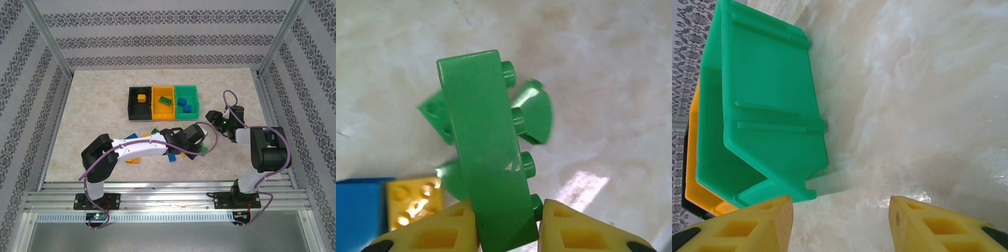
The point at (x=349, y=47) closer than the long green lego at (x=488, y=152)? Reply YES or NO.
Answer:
NO
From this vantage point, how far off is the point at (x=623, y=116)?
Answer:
0.198 m
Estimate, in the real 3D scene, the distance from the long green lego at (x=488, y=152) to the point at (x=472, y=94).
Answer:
0.019 m
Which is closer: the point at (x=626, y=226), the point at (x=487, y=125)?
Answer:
The point at (x=487, y=125)
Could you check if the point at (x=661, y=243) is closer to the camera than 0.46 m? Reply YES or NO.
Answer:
YES
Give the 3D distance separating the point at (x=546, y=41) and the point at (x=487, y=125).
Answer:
0.137 m
